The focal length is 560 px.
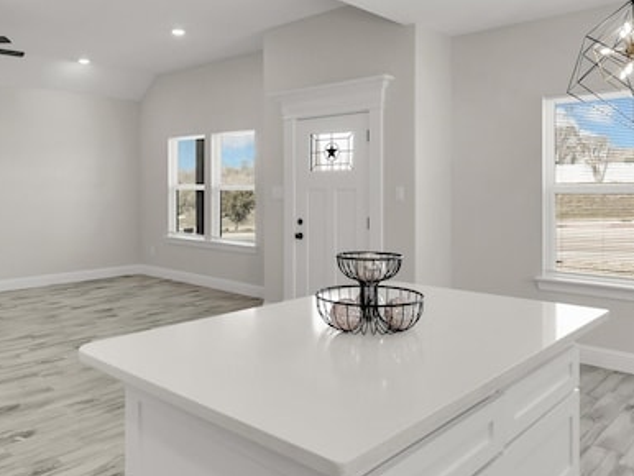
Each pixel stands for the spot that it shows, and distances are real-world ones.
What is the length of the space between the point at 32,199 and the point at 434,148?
5293 mm

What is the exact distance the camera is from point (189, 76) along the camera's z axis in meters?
7.16

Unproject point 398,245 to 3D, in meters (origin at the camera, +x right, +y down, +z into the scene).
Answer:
(0.65, 0.05, 4.52)

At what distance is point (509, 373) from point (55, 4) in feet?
15.4

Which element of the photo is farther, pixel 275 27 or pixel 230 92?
pixel 230 92

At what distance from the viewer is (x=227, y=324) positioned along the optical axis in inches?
68.4

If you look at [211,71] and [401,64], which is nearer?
[401,64]

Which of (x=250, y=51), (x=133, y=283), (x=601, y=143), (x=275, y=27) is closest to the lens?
(x=601, y=143)

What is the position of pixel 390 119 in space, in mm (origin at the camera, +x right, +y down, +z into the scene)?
(588, -968, 4460)

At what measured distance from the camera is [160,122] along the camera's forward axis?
7685mm

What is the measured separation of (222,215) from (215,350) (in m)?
5.79

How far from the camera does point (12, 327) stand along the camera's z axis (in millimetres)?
5161

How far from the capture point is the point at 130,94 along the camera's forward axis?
307 inches

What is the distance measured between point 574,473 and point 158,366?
4.54 ft

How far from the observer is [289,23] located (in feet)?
16.7

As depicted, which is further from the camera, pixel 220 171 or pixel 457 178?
pixel 220 171

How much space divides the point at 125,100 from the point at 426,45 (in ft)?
16.7

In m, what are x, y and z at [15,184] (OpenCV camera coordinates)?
(-3.82, -0.68, 6.93)

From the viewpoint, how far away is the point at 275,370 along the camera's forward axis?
1.31 metres

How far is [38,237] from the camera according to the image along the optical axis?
7186 mm

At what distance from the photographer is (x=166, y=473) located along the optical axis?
1.32m

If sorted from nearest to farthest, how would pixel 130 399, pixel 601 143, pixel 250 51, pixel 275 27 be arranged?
pixel 130 399
pixel 601 143
pixel 275 27
pixel 250 51

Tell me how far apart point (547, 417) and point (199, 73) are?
6.35 meters
